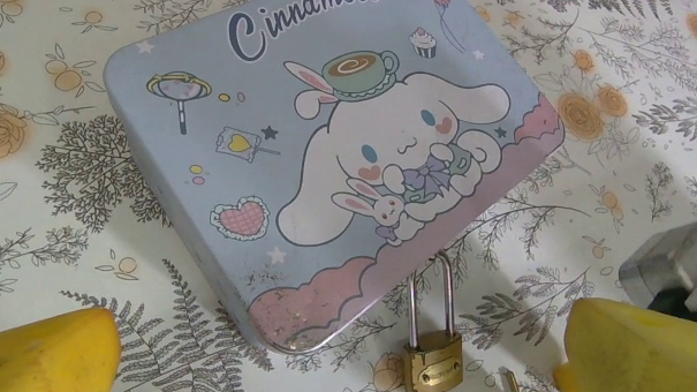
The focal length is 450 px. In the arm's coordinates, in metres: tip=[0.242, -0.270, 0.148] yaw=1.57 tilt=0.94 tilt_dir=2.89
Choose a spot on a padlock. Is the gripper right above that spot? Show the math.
Padlock: pixel (433, 365)
Going straight down, the gripper lands at: (284, 344)
Offset right in the image ≈ 0.084 m
Offset up in the image ≈ -0.006 m
Image right, in the arm's axes = (cos(yaw), sin(yaw)) = (cos(1.57), sin(1.57)) = (0.001, 1.000)
Image up, in the arm's axes = (-sin(yaw), cos(yaw)) = (-1.000, 0.001)
Move = offset right × image right + offset up × image up = 0.084 × (0.001, 1.000) + (-0.006) × (-1.000, 0.001) = (0.006, 0.084) m
New position = tip + move = (0.242, -0.270) + (0.006, 0.084) = (0.248, -0.186) m
Distance to move = √(0.006² + 0.084²) = 0.084 m
Lined up (within 0.02 m)? 0.084 ≥ 0.02, so no
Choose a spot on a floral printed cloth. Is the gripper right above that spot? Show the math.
Floral printed cloth: pixel (41, 23)
Going straight down, the gripper lands at: (284, 344)
Offset right in the image ≈ -0.124 m
Offset up in the image ≈ 0.162 m
Image right, in the arm's axes = (cos(yaw), sin(yaw)) = (cos(1.57), sin(1.57)) = (0.001, 1.000)
Image up, in the arm's axes = (-sin(yaw), cos(yaw)) = (-1.000, 0.001)
Move = offset right × image right + offset up × image up = -0.124 × (0.001, 1.000) + 0.162 × (-1.000, 0.001) = (-0.162, -0.124) m
New position = tip + move = (0.242, -0.270) + (-0.162, -0.124) = (0.080, -0.394) m
Distance to move = √((-0.162)² + (-0.124)²) = 0.204 m
Lined up (within 0.02 m)? 0.204 ≥ 0.02, so no
